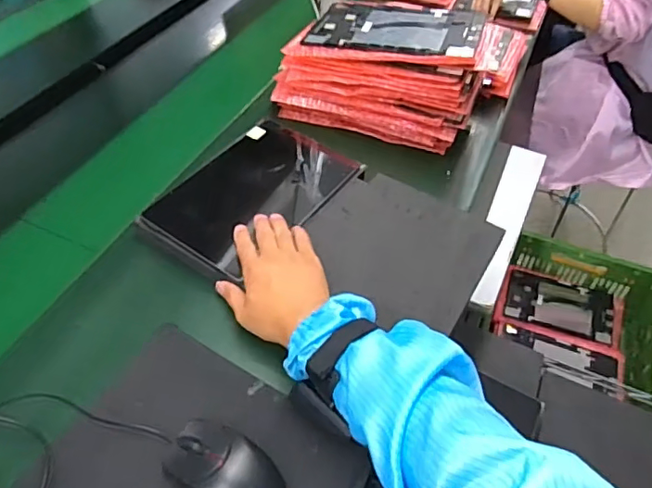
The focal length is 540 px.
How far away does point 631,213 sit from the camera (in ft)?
6.302

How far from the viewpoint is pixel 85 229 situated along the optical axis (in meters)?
0.700

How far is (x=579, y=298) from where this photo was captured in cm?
137.1

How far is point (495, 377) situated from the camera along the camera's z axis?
71.5cm

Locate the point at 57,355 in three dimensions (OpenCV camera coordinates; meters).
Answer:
(-0.284, 0.116, 0.568)

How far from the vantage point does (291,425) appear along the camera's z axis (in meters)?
0.528

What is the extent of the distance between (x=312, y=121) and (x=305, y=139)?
0.078 metres

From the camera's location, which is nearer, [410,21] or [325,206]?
[325,206]

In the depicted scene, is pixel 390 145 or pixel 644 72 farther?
pixel 644 72

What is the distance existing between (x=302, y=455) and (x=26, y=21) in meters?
1.104

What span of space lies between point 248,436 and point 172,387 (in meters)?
0.098

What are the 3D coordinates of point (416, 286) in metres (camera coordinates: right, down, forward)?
(0.103, 0.047, 0.619)

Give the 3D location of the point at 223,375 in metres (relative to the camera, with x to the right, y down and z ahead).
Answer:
(-0.107, 0.135, 0.564)

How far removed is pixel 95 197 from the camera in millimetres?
738

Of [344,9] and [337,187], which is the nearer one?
[337,187]

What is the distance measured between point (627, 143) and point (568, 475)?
115.8 cm

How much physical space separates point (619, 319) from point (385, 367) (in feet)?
3.586

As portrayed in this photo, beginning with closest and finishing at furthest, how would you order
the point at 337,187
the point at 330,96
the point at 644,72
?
the point at 337,187, the point at 330,96, the point at 644,72

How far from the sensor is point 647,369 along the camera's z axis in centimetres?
119.5

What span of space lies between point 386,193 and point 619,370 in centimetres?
81.9

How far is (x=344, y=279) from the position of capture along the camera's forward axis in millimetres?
620

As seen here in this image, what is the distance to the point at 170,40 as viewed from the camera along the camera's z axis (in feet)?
3.599

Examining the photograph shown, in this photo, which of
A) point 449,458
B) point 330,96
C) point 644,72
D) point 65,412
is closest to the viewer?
point 449,458
